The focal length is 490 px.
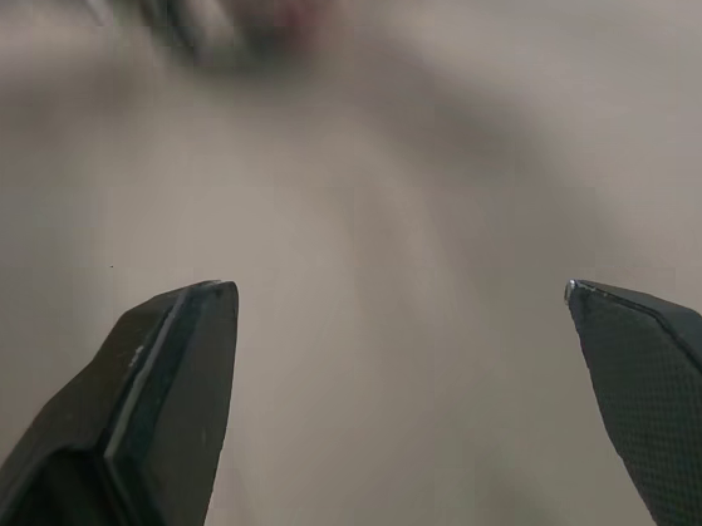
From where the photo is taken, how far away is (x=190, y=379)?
70 mm

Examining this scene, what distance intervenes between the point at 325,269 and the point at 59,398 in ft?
0.483

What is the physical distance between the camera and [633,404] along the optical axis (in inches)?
3.12

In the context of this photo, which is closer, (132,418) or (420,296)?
(132,418)

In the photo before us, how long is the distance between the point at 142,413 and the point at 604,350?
76mm

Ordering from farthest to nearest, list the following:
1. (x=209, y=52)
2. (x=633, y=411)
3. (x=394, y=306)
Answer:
(x=209, y=52)
(x=394, y=306)
(x=633, y=411)

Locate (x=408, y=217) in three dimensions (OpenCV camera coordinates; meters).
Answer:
(0.025, -0.020, 0.219)

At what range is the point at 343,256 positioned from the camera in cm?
21.0

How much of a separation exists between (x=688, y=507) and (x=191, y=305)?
75 mm

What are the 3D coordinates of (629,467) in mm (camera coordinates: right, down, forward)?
(46, 34, 81)

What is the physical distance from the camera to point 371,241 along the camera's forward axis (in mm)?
213

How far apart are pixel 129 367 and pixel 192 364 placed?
0.40 inches

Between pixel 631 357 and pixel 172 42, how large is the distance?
0.288 m

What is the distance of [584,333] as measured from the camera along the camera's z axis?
9.7cm

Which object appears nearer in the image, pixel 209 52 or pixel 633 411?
pixel 633 411

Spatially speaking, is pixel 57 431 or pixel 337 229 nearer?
pixel 57 431

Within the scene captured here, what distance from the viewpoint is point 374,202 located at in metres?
0.224

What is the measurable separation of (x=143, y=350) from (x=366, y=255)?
0.148m

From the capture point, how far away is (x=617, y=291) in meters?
0.089

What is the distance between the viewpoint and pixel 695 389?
0.211 feet

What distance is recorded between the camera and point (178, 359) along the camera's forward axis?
0.067 metres

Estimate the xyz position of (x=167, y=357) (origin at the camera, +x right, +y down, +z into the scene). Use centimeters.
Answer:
(-2.4, 1.2, 6.6)

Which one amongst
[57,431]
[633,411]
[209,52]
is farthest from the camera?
[209,52]
